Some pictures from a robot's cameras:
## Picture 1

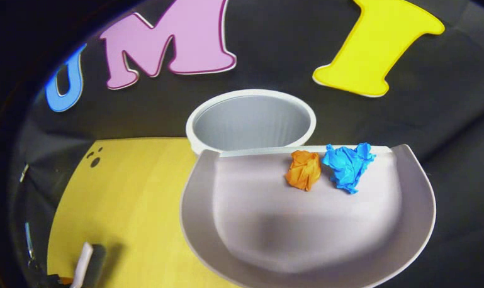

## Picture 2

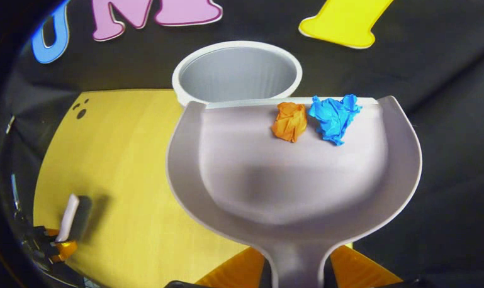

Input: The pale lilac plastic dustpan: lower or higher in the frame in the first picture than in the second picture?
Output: Lower.
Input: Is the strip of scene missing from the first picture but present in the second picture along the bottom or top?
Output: Bottom.
